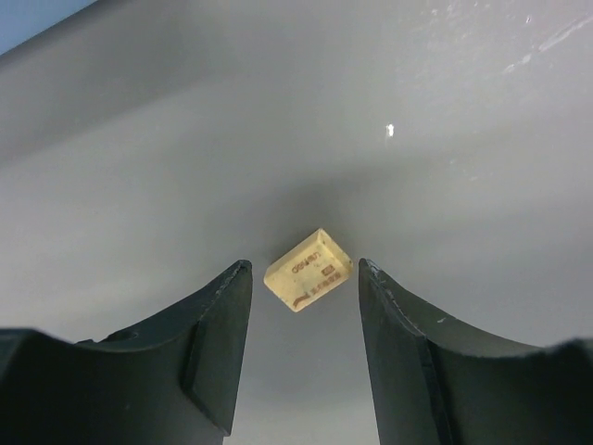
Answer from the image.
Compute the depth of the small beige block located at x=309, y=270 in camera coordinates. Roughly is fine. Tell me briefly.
Roughly 150 mm from the viewpoint.
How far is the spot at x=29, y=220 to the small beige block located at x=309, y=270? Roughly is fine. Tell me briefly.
approx 137 mm
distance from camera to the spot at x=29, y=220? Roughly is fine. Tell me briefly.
About 172 mm.
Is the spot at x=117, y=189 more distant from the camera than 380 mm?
no
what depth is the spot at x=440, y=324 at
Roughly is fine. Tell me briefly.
Somewhere near 82 mm.
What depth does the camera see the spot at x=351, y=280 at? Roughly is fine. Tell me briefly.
165 mm or so.
